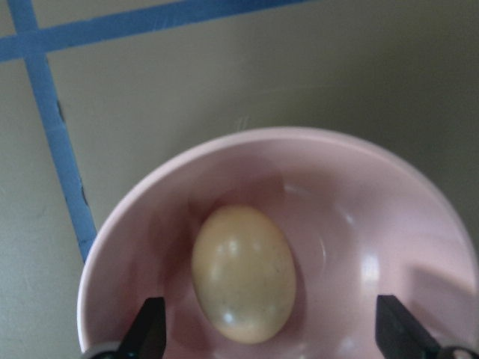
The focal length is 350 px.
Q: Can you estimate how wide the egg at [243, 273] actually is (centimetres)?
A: 4.4 centimetres
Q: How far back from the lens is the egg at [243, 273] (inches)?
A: 5.5 inches
